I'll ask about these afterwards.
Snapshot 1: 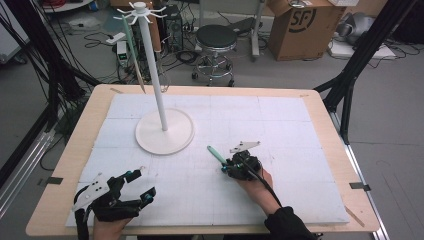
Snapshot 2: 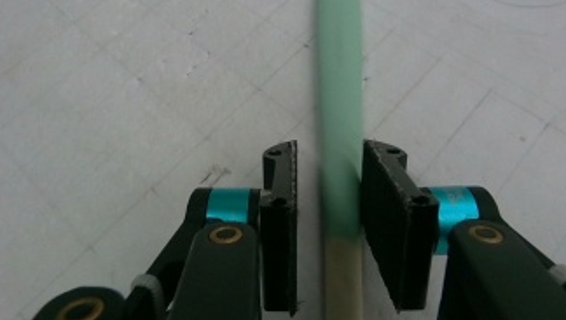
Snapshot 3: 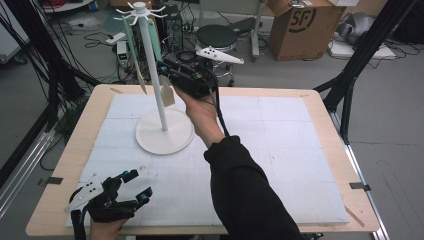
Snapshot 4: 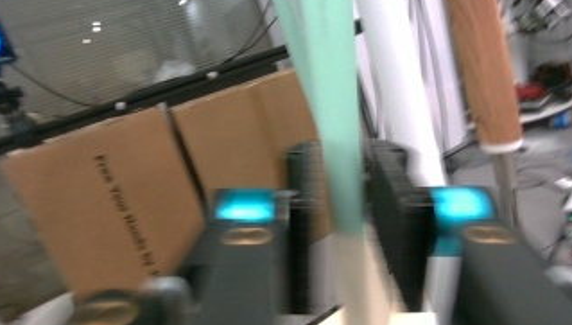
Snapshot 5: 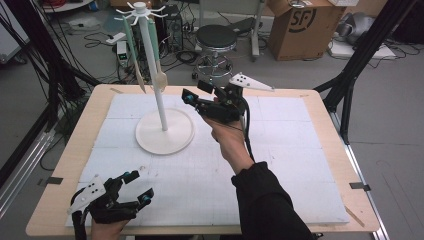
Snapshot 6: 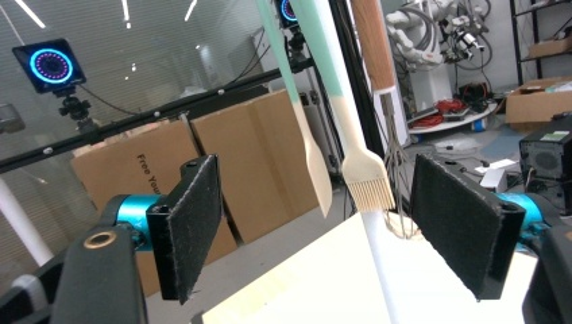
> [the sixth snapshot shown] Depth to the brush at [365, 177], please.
approximately 223 mm
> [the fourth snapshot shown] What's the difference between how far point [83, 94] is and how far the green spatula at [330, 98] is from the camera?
approximately 2346 mm
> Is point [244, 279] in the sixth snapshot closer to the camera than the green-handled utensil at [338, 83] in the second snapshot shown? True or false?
false
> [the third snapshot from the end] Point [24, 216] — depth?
approximately 2282 mm
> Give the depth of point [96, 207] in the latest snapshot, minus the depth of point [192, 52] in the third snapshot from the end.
-1080 mm
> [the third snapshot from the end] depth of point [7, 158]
approximately 1513 mm
